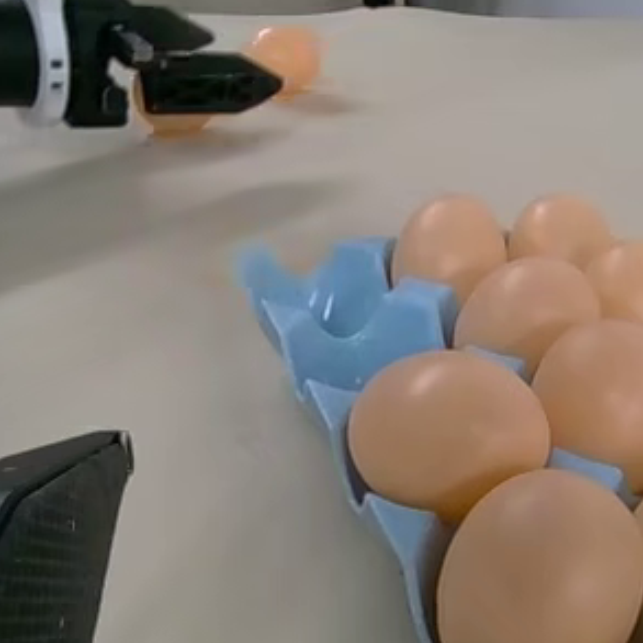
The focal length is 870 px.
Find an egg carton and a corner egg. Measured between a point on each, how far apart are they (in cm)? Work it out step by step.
Egg carton: pixel (339, 325), depth ~ 29.1 cm
Corner egg: pixel (446, 424), depth ~ 20.4 cm
Difference in the image plane ~ 4.2 cm
Depth difference = 29.1 - 20.4 = 8.7 cm
Straight-line distance = sqrt(difference in the image plane**2 + depth difference**2) = sqrt(4.2**2 + 8.7**2) = 9.7 cm
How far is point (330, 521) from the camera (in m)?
0.246
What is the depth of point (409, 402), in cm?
20.9
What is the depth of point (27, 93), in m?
0.384
